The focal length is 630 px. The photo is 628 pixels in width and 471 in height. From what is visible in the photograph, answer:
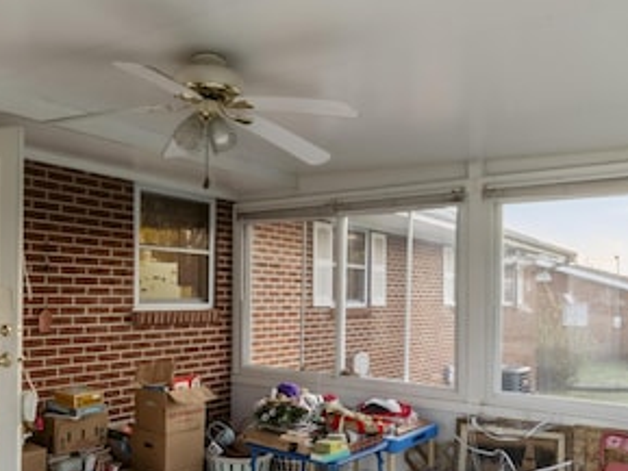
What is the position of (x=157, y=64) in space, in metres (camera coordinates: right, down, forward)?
(-0.67, -0.71, 2.64)

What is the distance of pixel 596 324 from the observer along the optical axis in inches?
165

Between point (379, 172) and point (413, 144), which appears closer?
point (413, 144)

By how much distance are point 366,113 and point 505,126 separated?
805 mm

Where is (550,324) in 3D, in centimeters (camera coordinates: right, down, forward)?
(153, 61, 432)

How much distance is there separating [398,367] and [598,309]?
141 cm

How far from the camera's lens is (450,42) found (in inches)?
99.2

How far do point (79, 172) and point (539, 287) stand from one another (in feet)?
10.4

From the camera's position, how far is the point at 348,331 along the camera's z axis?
200 inches

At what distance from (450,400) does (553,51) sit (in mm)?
2613

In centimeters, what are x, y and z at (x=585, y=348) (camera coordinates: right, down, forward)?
(170, 74, 420)

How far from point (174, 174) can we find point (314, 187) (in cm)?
116

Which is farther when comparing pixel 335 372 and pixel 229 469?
pixel 335 372

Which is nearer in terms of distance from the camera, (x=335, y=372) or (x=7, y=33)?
(x=7, y=33)

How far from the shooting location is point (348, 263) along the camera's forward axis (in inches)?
204

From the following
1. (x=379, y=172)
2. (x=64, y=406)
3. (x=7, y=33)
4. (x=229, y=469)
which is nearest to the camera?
(x=7, y=33)

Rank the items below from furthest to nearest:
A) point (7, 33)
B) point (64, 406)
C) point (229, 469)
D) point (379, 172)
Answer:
1. point (379, 172)
2. point (229, 469)
3. point (64, 406)
4. point (7, 33)

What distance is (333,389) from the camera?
4968 mm

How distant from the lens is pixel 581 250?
428cm

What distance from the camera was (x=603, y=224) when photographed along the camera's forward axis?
167 inches

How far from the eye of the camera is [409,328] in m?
4.88

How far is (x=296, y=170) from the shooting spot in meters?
5.01

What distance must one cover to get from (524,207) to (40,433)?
3.43 m
